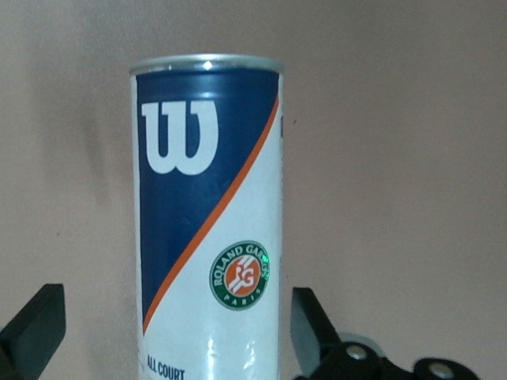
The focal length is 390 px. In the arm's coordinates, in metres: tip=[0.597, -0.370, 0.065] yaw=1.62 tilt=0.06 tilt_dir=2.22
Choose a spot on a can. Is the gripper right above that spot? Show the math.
Can: at (209, 217)
Spot straight below the gripper: (178, 308)
Offset right in the image ≈ 0.014 m
Offset up in the image ≈ 0.040 m
Image right, in the arm's axes = (cos(yaw), sin(yaw)) = (cos(1.62), sin(1.62)) = (-0.049, 0.999)
Image up, in the arm's axes = (-sin(yaw), cos(yaw)) = (-0.999, -0.049)
Move = offset right * image right + offset up * image up = 0.014 * (-0.049, 0.999) + 0.040 * (-0.999, -0.049) = (-0.041, 0.012) m
Goal = tip + move = (0.597, -0.370) + (-0.041, 0.012) = (0.556, -0.358) m
Distance to move = sqrt((-0.041)^2 + 0.012^2) = 0.043 m
Lined up (within 0.02 m)? 0.043 >= 0.02, so no
